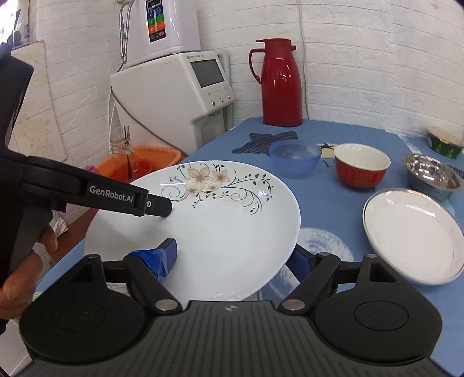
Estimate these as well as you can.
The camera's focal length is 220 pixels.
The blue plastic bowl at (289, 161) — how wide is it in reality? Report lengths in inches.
Maybe 3.4in.

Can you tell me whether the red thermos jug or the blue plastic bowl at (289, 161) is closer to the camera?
The blue plastic bowl, it seems.

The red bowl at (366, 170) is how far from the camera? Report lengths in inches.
Close to 11.1in.

